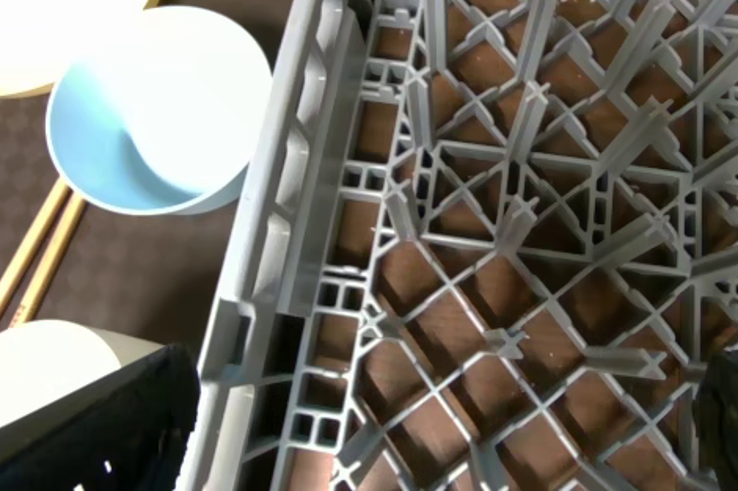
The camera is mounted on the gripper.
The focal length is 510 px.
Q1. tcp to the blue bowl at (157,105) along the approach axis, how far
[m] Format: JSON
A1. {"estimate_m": 0.229}

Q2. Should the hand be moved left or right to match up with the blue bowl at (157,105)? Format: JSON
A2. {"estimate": "left"}

